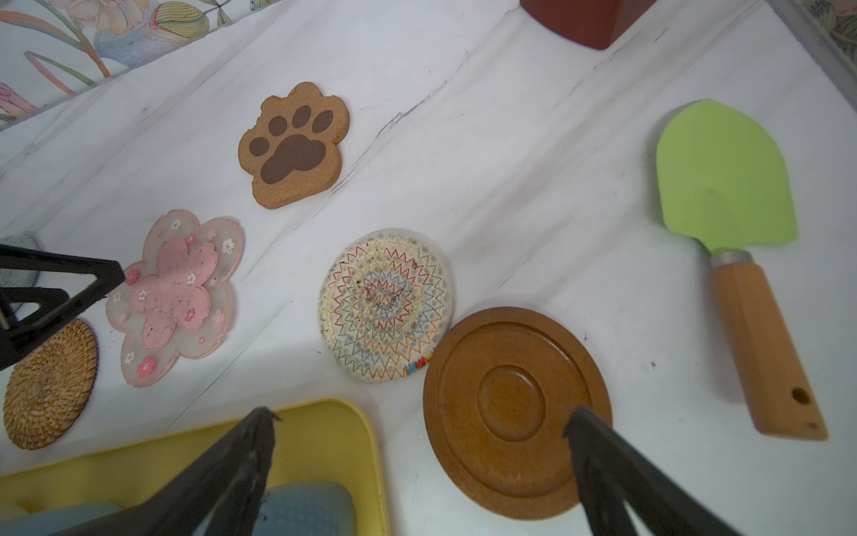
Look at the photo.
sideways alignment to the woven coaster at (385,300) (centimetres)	left by 2.1
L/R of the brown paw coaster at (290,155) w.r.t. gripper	left
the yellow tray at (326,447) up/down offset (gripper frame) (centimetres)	down by 11.8
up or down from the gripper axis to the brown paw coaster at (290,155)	up
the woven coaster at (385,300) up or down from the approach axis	down
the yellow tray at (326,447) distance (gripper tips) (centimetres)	14.9
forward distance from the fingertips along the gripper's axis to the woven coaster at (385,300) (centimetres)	12.3
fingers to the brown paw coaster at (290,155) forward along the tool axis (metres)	0.232
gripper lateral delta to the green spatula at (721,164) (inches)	right by 7.9
